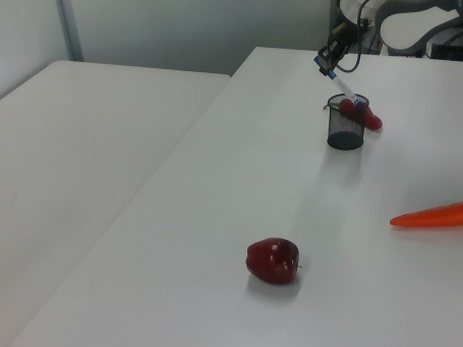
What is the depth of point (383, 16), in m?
1.06
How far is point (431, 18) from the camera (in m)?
1.02
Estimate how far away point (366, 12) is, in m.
1.16
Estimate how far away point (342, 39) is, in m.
1.24
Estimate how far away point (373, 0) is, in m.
1.14
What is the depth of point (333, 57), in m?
1.31
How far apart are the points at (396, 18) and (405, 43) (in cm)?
4.6
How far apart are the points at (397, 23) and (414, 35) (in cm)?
3.5
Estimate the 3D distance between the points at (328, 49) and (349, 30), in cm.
6.4
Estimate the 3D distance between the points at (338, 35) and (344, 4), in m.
0.07
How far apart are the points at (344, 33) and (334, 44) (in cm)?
3.8
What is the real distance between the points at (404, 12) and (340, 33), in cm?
21.4
